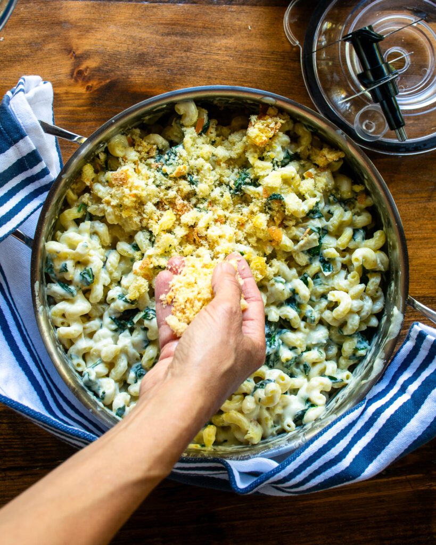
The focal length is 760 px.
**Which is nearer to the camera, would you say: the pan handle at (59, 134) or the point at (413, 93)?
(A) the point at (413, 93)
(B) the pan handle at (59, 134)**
(B)

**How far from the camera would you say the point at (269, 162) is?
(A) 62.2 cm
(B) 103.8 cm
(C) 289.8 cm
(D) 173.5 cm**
(A)

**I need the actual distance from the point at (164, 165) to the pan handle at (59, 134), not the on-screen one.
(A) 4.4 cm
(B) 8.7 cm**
(B)

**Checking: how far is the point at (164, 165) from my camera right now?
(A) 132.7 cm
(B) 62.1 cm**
(B)

